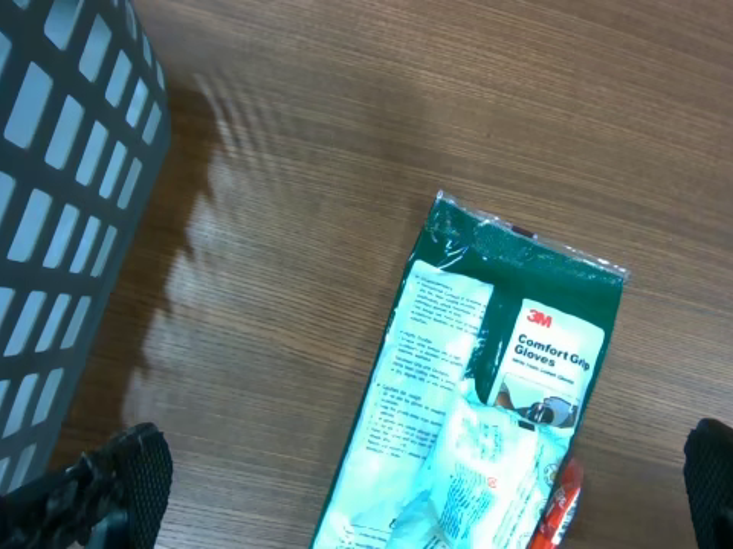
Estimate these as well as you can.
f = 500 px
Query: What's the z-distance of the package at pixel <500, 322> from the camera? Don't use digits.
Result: thirty centimetres
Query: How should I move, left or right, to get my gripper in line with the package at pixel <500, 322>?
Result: right
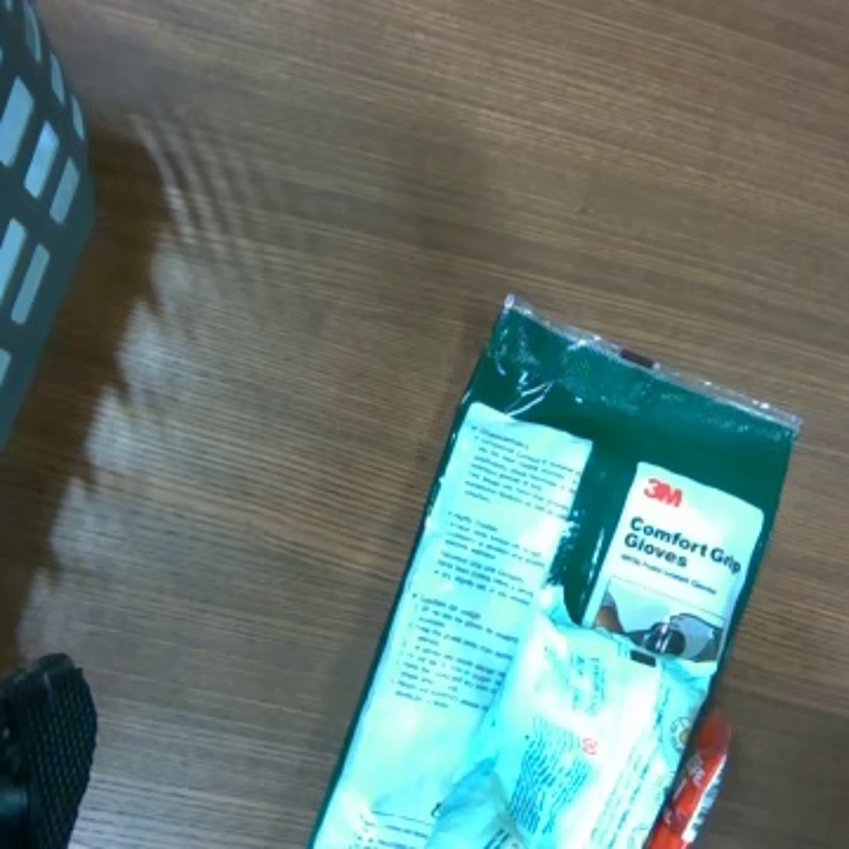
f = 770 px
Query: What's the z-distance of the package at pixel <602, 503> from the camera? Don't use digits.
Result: thirty centimetres
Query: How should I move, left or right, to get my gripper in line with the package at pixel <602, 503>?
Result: right
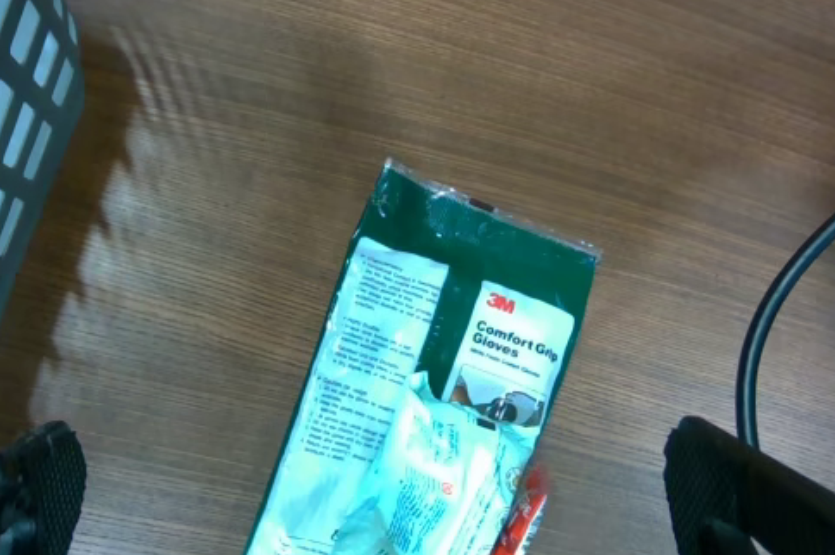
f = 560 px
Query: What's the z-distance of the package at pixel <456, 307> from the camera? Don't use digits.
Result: thirty centimetres
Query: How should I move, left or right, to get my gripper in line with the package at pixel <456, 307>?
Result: right
